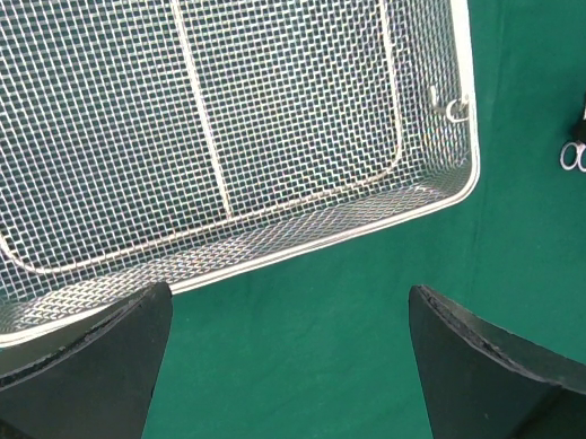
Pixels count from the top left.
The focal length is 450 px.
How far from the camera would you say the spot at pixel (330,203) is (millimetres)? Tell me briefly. Approximately 362 mm.
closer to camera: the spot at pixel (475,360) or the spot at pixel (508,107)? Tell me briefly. Closer: the spot at pixel (475,360)
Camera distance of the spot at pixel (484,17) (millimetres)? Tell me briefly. I'd say 382 mm.
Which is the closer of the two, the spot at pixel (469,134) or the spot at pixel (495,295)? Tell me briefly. Should be the spot at pixel (469,134).
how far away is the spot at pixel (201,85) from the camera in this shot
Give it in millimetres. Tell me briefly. About 321 mm.
